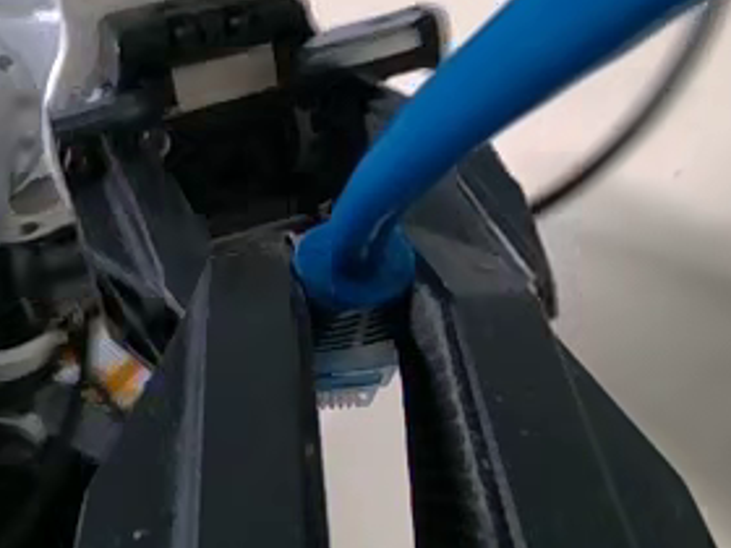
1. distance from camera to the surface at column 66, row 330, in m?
0.321
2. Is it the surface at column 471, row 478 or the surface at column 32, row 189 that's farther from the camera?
surface at column 32, row 189
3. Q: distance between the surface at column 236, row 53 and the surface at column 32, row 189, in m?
0.118
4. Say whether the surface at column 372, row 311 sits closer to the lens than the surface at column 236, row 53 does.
yes
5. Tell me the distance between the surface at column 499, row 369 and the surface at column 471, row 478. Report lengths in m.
0.009
